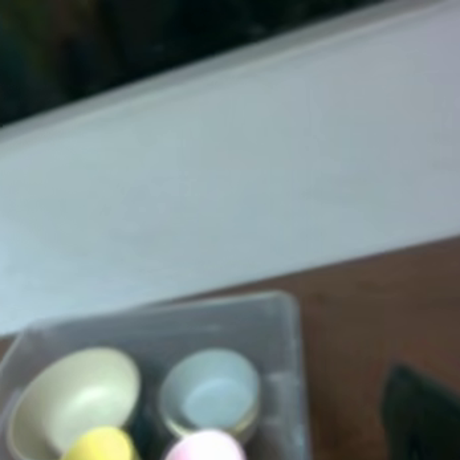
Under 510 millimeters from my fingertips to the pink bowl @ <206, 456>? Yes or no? Yes.
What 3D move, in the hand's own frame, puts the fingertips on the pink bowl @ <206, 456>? Right: 34 millimeters, down: 281 millimeters, forward: 206 millimeters.
